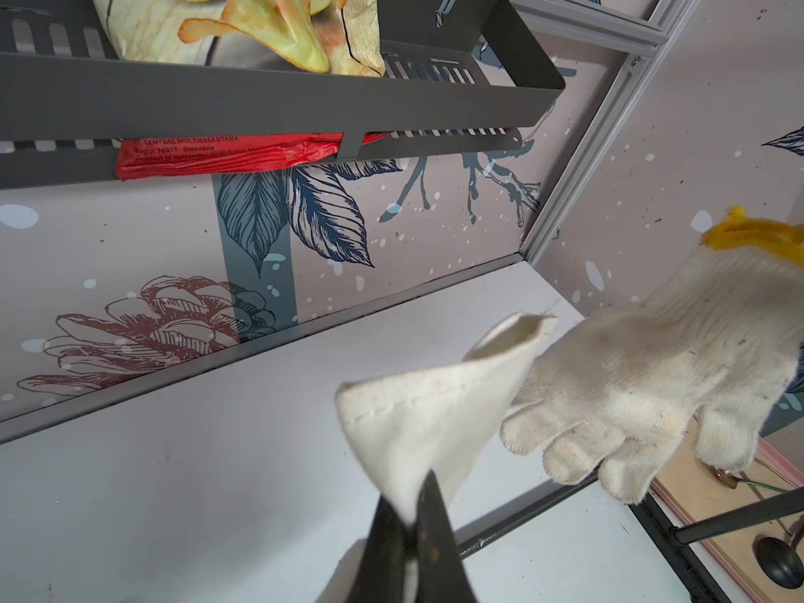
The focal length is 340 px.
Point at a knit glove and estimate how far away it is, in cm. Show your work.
Location: (700, 348)
Opposite edges: (598, 473), (779, 223)
Size in the image = √((779 − 598)² + (473 − 223)²) = 309 px
True size ≈ 14.1 cm
Depth = focal length × true size ÷ size in the image = 340 × 14.1 ÷ 309 = 15.5 cm
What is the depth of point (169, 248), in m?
0.377
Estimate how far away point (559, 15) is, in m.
0.385
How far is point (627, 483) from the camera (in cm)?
18.6
